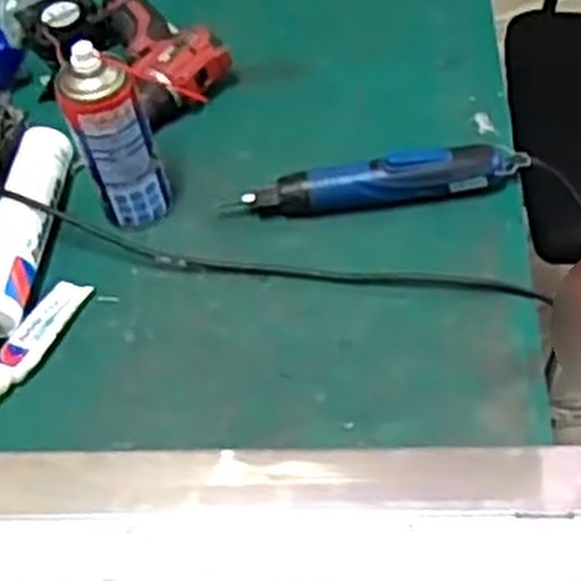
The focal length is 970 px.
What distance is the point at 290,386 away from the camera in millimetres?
804

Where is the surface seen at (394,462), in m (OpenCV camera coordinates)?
(0.056, 0.092, 0.514)

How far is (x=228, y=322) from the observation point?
33.47 inches

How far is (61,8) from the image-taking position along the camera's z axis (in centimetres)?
107.1

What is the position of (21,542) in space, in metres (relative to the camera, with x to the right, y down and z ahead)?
(-0.140, 0.132, 0.517)

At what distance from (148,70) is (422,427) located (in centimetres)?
47.8

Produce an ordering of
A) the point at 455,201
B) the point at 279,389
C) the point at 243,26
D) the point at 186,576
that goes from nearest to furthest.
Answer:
the point at 186,576 < the point at 279,389 < the point at 455,201 < the point at 243,26

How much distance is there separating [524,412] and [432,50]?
0.457 meters

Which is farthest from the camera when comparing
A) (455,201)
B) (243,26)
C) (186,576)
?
(243,26)

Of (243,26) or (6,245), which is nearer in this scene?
(6,245)

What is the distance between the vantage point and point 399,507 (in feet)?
1.640

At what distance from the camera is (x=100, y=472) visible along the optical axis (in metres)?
0.534

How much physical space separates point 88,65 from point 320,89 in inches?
11.81

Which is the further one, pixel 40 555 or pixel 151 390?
pixel 151 390

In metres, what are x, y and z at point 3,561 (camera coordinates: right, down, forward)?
(-0.148, 0.141, 0.512)

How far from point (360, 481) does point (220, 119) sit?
57.8cm

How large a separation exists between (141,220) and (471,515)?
1.699 feet

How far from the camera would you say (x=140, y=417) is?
0.799 meters

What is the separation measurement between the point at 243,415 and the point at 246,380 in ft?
0.114

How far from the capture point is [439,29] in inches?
41.94

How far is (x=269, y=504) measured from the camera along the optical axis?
0.504 meters

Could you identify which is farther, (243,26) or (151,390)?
(243,26)

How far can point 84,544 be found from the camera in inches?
20.11
